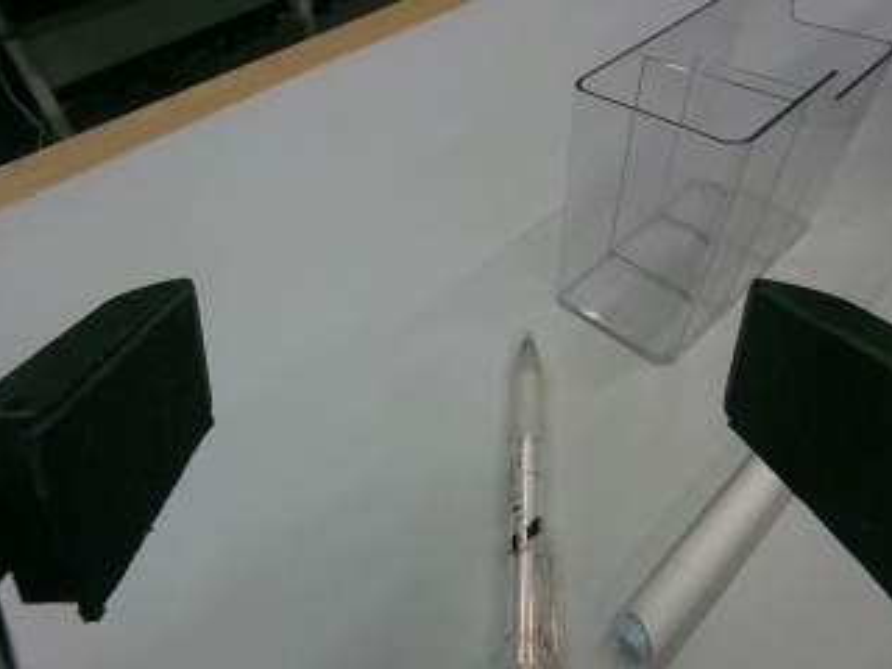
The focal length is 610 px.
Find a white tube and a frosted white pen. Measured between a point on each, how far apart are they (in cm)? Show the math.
White tube: at (689, 578), depth ≈ 18.2 cm
Frosted white pen: at (536, 564), depth ≈ 19.1 cm
Difference across the image ≈ 4.5 cm
Depth difference = 19.1 - 18.2 = 0.9 cm
Straight-line distance = sqrt(difference across the image^2 + depth difference^2) = sqrt(4.5^2 + 0.9^2) = 4.6 cm
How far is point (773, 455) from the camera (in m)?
0.090
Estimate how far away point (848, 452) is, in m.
0.076
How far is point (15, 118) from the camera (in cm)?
159.0
